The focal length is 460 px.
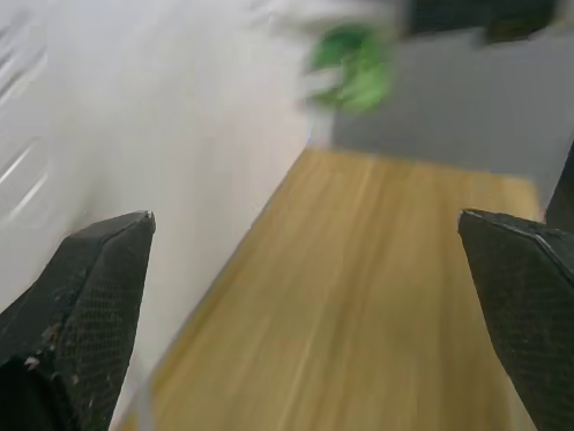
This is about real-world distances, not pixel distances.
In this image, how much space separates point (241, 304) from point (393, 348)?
0.127 metres

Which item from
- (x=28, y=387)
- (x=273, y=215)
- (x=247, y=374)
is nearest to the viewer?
(x=28, y=387)

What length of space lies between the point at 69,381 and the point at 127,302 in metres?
0.022

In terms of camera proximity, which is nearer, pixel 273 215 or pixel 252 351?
pixel 252 351

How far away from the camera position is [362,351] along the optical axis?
0.356m

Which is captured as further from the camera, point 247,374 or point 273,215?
point 273,215

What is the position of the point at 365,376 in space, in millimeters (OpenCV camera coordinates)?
(56, 116, 340)

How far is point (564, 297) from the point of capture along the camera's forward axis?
0.230 ft

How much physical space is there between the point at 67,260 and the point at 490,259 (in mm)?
78

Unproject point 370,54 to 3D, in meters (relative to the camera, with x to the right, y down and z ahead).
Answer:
(0.034, -0.067, 0.187)

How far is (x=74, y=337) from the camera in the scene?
63 mm

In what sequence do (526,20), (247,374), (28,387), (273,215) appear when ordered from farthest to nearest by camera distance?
(273,215) → (247,374) → (526,20) → (28,387)

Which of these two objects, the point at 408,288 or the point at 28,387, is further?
the point at 408,288

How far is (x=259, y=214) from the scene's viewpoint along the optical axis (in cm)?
50.6

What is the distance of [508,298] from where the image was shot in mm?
85

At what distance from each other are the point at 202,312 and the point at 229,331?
3.0 centimetres

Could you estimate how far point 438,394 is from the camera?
13.02 inches

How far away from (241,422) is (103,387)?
261 mm

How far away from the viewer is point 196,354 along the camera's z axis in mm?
350

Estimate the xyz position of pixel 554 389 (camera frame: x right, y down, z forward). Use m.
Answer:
(0.041, 0.027, 0.073)

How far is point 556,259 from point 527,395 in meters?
0.024

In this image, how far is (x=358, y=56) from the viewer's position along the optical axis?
0.615ft

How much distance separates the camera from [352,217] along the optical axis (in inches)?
19.59
